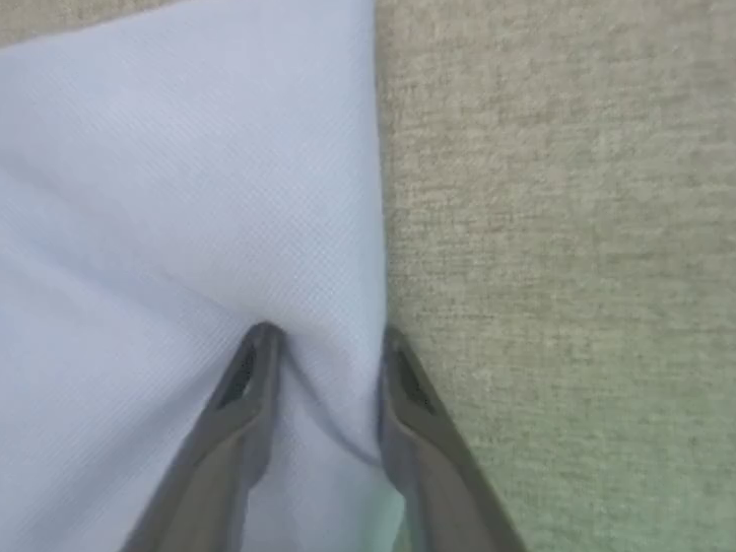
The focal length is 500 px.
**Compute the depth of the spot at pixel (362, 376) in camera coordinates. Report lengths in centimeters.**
Roughly 8.7 cm.

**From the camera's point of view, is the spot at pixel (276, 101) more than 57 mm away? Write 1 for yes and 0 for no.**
1

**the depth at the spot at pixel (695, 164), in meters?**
Roughly 0.079 m.

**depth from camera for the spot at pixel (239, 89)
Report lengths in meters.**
Roughly 0.094 m.

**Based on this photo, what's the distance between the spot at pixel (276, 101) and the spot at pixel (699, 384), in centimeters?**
Roughly 8.2 cm.

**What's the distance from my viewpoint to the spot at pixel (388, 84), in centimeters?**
Roughly 9.3 cm.

